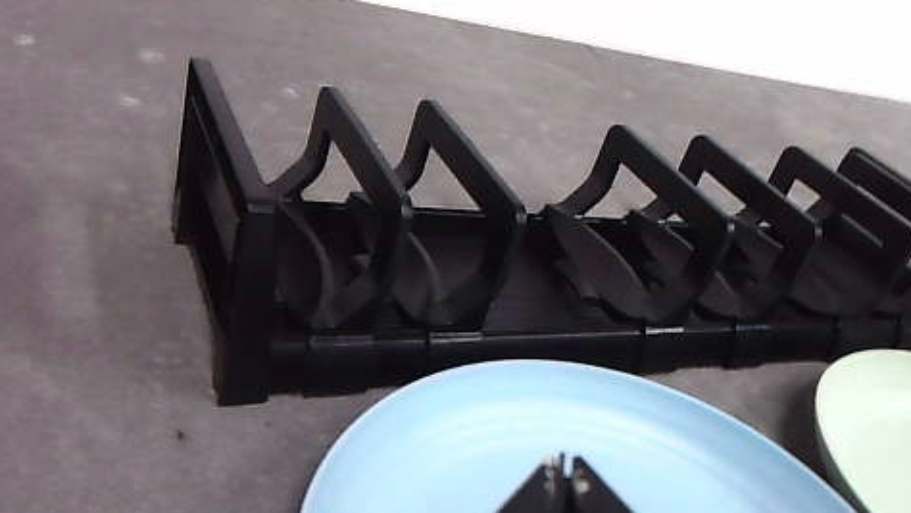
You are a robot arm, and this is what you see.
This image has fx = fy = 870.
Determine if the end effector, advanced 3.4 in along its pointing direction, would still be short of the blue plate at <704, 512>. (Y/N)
Y
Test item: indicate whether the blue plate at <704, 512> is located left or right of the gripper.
right
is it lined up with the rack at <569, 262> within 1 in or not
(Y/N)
N
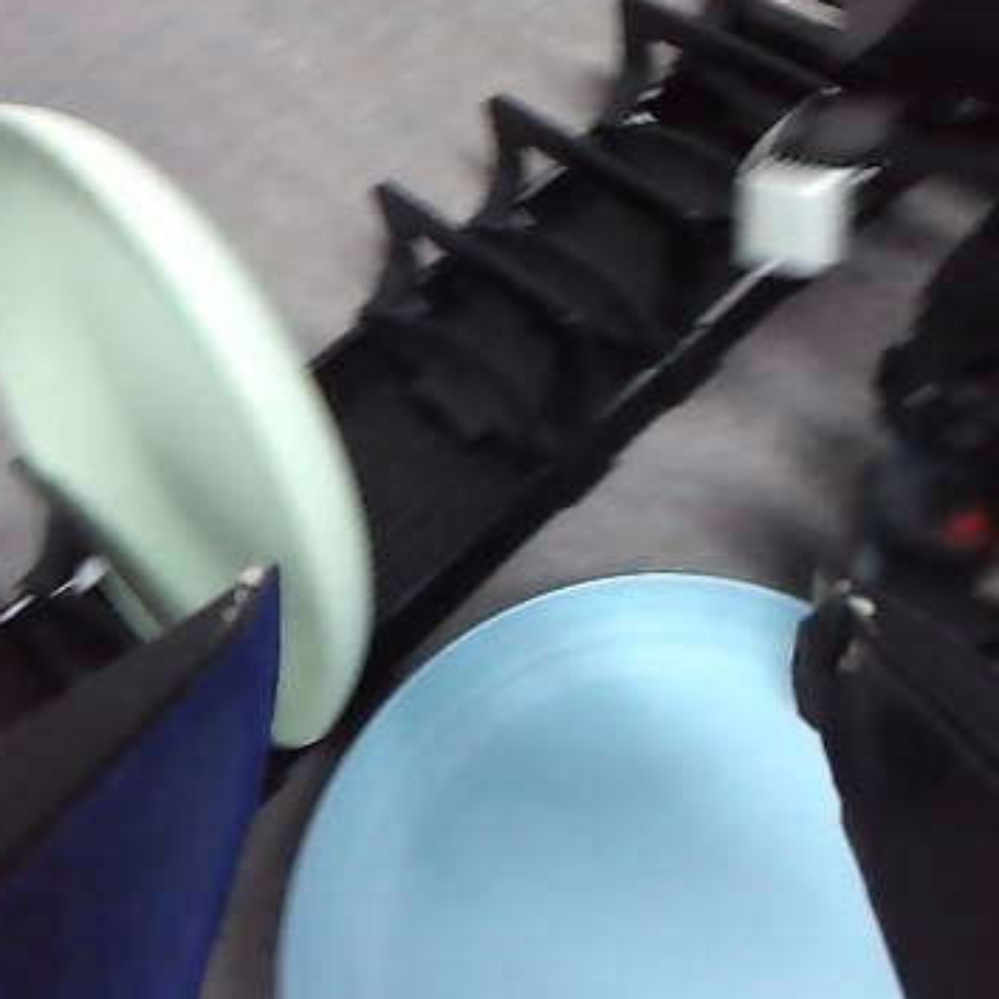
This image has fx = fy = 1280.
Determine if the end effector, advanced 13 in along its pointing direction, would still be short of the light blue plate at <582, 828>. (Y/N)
N
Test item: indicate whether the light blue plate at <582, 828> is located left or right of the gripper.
right
